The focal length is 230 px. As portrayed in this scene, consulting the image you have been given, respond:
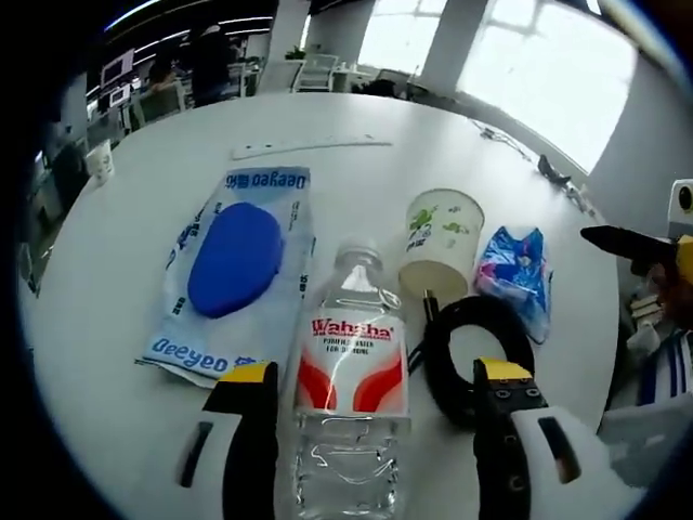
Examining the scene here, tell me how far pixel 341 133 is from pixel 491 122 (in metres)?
2.26

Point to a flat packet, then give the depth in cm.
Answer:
(287, 211), 19.7 cm

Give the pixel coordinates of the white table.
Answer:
[130, 412]

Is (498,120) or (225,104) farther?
(498,120)

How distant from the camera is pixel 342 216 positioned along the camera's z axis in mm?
230

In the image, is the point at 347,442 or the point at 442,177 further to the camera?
the point at 442,177

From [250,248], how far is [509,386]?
0.610ft

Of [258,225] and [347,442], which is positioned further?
[258,225]

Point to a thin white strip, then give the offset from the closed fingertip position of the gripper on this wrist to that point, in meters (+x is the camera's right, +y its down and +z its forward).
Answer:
(312, 143), offset (-0.091, -0.257, 0.213)

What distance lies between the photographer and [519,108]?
1.48 metres

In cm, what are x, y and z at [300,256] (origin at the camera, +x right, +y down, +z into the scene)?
(-5.2, -0.8, 17.2)

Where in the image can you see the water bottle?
(349, 389)

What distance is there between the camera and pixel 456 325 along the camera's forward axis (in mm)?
171

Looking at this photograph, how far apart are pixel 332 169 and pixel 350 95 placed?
704 mm

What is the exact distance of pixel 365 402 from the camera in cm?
7.9

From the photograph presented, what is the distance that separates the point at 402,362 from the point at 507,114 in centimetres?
255.9

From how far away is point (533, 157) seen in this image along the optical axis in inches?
38.12

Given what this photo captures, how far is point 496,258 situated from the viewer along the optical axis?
22.3 cm

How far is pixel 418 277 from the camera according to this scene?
0.16 m

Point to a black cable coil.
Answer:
(473, 352)

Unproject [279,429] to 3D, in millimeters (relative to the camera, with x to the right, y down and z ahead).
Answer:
(-52, 96, 102)

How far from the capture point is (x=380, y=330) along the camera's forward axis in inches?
3.94

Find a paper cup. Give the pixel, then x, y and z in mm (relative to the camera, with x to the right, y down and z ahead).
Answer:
(442, 241), at (51, -18, 152)
